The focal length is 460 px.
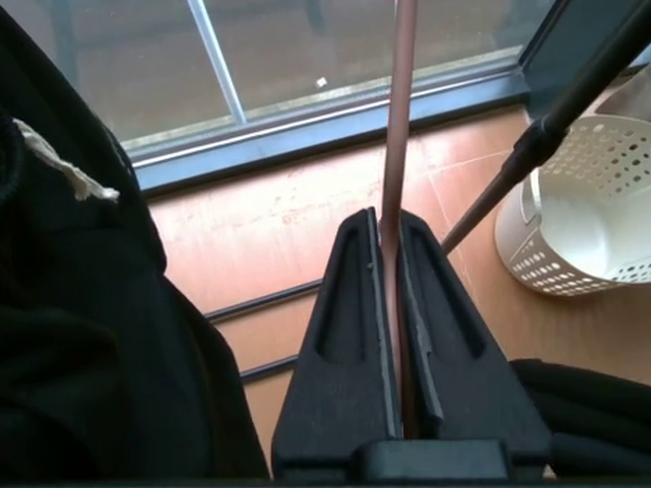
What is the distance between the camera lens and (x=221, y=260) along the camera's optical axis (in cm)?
124.7

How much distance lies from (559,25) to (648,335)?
0.827m

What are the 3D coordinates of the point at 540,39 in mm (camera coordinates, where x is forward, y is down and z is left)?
(1185, -551, -578)

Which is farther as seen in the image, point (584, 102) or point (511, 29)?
point (511, 29)

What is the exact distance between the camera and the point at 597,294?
3.808 feet

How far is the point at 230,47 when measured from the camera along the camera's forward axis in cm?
100.6

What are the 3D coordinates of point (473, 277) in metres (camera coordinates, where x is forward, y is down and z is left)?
(1.186, 0.088, -0.394)

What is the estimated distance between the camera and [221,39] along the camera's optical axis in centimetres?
97.8

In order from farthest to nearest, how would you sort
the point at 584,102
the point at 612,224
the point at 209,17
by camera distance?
the point at 612,224 → the point at 209,17 → the point at 584,102

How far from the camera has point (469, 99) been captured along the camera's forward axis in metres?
1.286

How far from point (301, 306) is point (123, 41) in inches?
28.19

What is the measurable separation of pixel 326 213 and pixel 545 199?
0.592 meters

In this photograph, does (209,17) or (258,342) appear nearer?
(209,17)

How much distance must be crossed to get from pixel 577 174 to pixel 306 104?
0.749m

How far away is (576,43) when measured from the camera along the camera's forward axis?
3.448ft

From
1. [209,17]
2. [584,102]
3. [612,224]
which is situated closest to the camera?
[584,102]

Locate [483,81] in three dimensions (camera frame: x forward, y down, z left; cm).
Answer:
(131.4, -48.2, -46.7)

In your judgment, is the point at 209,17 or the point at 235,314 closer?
the point at 209,17

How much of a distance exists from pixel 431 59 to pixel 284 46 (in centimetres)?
42.4

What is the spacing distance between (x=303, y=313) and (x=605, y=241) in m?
0.814

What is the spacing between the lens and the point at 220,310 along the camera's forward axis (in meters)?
1.195

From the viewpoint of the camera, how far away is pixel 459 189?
49.85 inches

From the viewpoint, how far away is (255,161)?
50.18 inches
